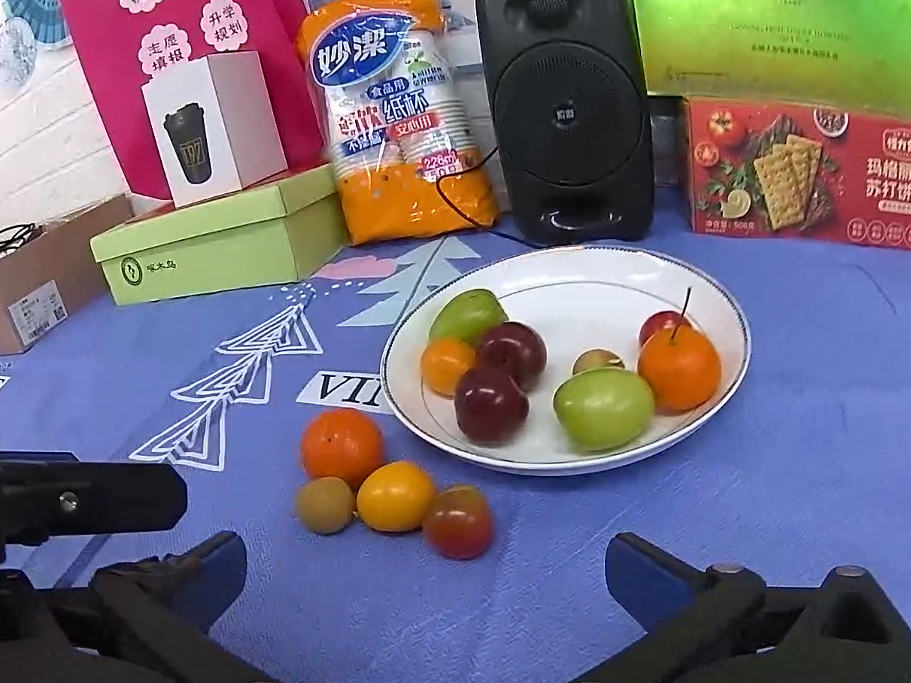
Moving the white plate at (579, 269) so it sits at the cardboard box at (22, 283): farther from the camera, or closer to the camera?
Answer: Farther
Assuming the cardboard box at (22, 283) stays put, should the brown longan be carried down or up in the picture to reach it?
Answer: Up
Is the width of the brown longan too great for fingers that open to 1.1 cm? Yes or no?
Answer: Yes
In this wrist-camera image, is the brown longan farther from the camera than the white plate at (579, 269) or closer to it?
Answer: Closer
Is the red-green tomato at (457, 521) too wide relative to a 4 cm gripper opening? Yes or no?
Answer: No
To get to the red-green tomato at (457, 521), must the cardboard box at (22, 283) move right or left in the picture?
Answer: Right
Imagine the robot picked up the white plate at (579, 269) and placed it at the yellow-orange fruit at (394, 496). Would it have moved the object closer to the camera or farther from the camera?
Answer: Closer
